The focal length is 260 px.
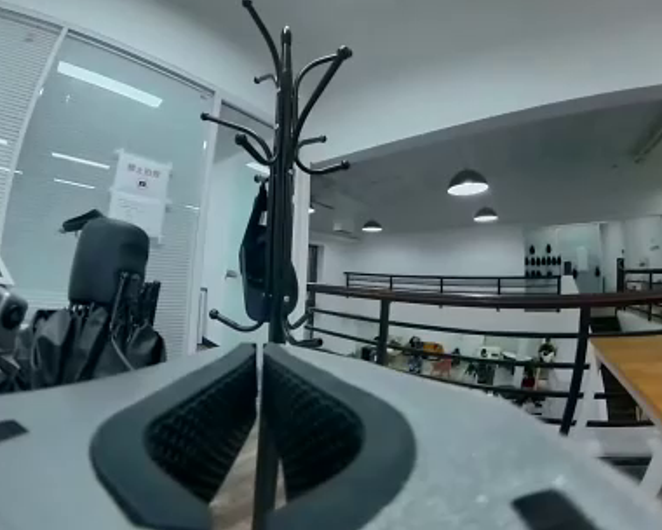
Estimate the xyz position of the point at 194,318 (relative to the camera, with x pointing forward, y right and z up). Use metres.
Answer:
(1.539, -0.853, -0.370)

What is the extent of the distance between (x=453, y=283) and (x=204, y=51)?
6854mm

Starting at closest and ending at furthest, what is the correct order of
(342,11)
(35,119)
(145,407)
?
(145,407) → (35,119) → (342,11)

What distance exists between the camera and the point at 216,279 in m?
2.55

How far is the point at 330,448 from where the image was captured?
0.08 meters

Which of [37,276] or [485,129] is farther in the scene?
[485,129]

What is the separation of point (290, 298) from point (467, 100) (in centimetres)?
205.7

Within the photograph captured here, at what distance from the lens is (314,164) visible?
2526 millimetres

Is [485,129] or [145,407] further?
[485,129]

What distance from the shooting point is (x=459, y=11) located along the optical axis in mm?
1604

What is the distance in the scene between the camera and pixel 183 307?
4.830 ft

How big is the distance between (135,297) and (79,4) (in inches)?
82.32

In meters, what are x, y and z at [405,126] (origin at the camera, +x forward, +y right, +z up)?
(1.979, 0.645, 1.085)

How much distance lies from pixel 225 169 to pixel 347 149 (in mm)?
1152

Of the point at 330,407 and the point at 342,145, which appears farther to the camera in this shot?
the point at 342,145

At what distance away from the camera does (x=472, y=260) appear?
631.0 centimetres

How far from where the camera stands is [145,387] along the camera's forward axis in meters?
0.06

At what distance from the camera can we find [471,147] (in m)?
3.46

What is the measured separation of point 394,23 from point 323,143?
1380mm

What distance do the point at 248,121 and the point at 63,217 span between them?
1.60 metres

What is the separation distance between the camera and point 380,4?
1.69 m

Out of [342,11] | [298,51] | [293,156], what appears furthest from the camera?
[298,51]

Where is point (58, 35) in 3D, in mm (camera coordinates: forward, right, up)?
(583, -1435, 1237)
